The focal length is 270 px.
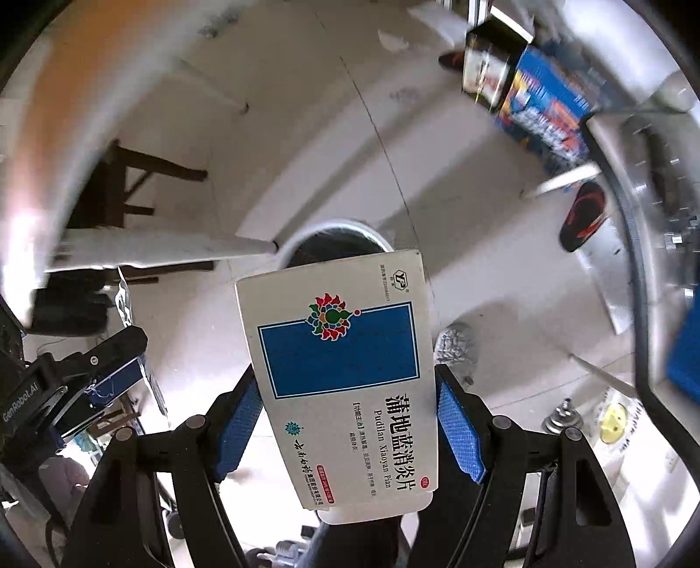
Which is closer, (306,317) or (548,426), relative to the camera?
(306,317)

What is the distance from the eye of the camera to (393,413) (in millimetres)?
104

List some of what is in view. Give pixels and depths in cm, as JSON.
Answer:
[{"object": "dark wooden chair leg", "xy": [159, 165], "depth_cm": 62.5}, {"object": "white medicine box", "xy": [346, 376], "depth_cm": 10.3}]

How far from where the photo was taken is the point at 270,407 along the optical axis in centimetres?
10.3

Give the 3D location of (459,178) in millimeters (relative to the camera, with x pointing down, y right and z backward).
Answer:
(-306, 289, -608)

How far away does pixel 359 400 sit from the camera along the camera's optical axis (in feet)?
0.339

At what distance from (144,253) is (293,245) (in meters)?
0.270

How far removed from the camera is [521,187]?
22.05 inches

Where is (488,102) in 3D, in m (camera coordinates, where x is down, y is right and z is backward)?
(-0.519, 0.376, -0.509)

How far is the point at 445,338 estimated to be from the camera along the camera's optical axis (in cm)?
62.7

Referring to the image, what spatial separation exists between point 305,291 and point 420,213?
2.042ft

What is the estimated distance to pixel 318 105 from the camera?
27.01 inches

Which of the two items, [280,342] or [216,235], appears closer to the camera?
[280,342]

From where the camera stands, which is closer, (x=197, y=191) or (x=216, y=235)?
(x=216, y=235)

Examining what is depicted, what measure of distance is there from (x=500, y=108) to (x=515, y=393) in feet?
2.569

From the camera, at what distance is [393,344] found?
103mm

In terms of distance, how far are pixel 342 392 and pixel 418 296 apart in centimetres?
4.8

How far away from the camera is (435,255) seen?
652mm
